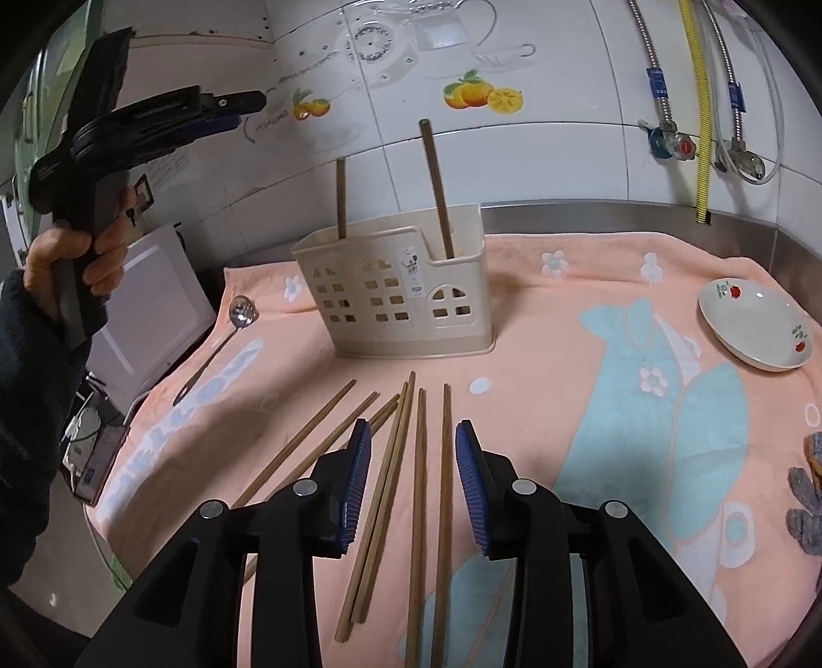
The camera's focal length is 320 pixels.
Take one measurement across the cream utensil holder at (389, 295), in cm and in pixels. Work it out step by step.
Actual span ≈ 15.5 cm
Edges: (385, 216), (403, 357)
Apparent span = √((403 - 385)² + (357 - 216)²) = 142 px
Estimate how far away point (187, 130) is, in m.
0.159
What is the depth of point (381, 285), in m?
0.299
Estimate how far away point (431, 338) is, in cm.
32.6
